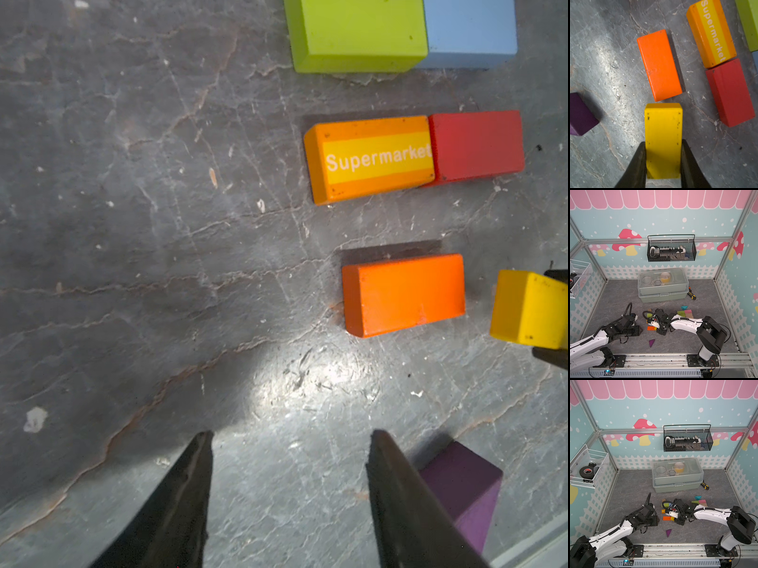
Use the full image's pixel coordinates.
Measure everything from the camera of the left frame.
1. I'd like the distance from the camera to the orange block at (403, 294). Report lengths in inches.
It's 5.7 inches away.
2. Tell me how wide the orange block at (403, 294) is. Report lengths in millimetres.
Around 30 millimetres, I'd say.
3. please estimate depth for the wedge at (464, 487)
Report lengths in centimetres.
Around 15.7 centimetres.
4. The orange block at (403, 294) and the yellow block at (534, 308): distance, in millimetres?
I'd say 56 millimetres.
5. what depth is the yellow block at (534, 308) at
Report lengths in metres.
Roughly 0.139 metres.
